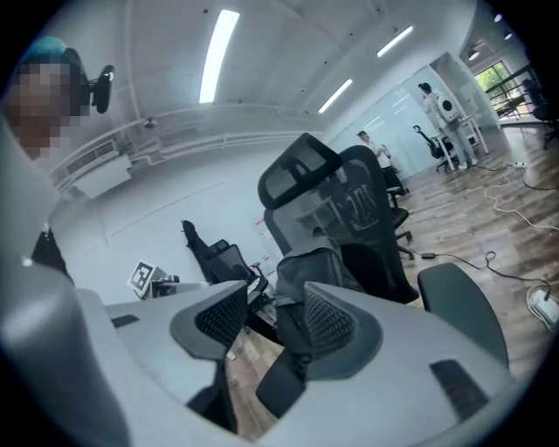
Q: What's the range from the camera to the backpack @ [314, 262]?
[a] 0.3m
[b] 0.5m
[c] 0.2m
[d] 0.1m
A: a
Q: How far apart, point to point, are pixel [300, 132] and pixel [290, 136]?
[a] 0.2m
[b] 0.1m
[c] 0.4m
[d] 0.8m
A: c
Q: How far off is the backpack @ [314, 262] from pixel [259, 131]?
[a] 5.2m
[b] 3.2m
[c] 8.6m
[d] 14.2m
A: b
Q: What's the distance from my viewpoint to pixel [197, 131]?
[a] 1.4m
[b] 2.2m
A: b
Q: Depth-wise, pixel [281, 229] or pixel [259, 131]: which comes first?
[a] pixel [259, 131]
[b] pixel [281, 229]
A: b
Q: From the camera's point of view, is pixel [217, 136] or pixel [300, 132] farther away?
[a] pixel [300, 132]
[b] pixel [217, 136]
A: a
